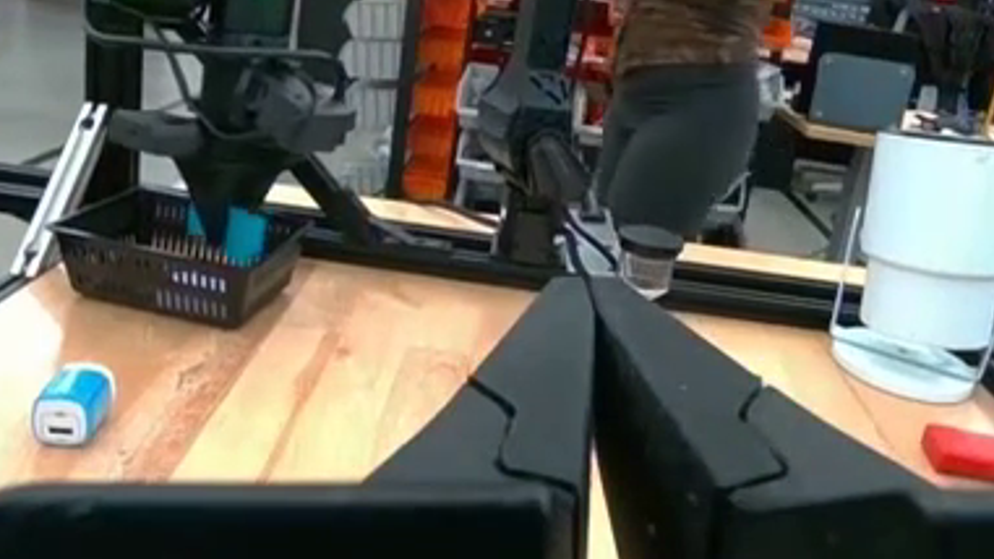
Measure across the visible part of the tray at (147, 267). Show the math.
Real size ≈ 16.6 cm
Opposite edges: (54, 225), (287, 283)
Apparent size = √((287 − 54)² + (283 − 225)²) = 240 px
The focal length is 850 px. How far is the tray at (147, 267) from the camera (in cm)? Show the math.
Distance = focal length × real size ÷ apparent size = 850 × 16.6 ÷ 240 = 58.8 cm
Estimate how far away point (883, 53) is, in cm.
215.7
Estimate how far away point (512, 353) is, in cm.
8.1
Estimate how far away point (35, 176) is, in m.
0.767
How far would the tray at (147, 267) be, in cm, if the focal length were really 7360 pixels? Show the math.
Distance = focal length × real size ÷ apparent size = 7360 × 16.6 ÷ 240 = 509.1 cm
